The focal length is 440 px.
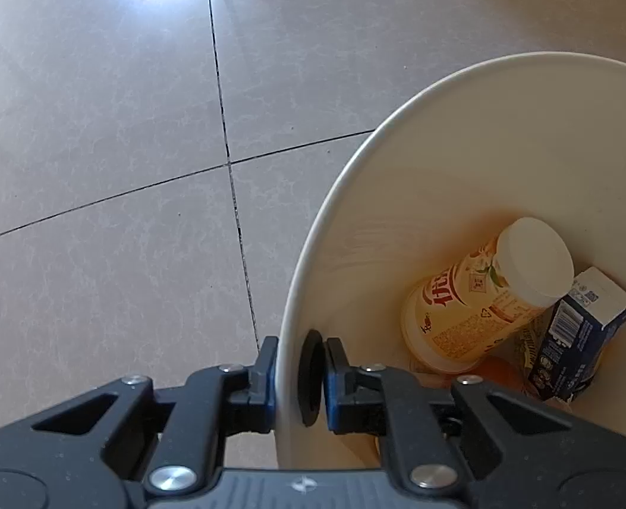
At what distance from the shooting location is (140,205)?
0.43 meters

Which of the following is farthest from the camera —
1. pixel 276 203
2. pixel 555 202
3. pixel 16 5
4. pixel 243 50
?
pixel 16 5

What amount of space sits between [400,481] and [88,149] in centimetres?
52.3

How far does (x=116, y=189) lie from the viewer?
1.475ft

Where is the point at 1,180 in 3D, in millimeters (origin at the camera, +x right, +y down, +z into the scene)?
(-411, -96, 476)

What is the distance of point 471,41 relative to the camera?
1.583 feet

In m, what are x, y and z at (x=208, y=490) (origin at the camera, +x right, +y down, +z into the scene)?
(-0.016, 0.037, 0.061)

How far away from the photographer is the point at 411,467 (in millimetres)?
64

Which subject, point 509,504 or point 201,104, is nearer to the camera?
point 509,504

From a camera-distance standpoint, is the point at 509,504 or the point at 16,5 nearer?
the point at 509,504

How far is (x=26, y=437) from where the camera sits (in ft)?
0.21

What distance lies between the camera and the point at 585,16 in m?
0.49

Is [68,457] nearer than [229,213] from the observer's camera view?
Yes

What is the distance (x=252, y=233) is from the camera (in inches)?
16.30

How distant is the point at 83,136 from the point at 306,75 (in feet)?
0.92

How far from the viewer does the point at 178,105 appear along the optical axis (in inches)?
18.85

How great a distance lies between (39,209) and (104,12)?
328 mm

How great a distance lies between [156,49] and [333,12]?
0.23 metres

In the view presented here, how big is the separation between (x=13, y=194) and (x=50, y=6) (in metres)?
0.37

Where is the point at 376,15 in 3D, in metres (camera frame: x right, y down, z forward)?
(0.082, -0.301, 0.500)

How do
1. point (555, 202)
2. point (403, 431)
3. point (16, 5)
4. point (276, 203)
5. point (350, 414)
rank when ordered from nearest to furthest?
point (403, 431) < point (350, 414) < point (555, 202) < point (276, 203) < point (16, 5)

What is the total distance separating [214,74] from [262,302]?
0.28 m

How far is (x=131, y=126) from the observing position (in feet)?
1.56
